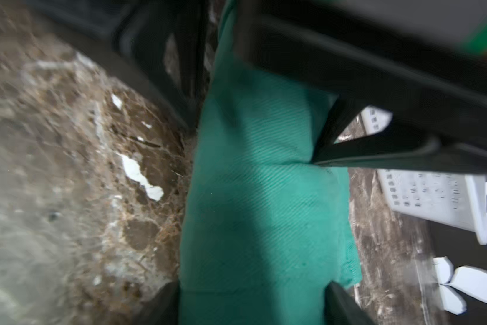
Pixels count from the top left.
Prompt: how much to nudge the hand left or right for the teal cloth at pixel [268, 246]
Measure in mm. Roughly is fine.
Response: right 7 millimeters

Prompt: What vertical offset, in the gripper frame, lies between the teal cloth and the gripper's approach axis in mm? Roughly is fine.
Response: up 30 millimeters

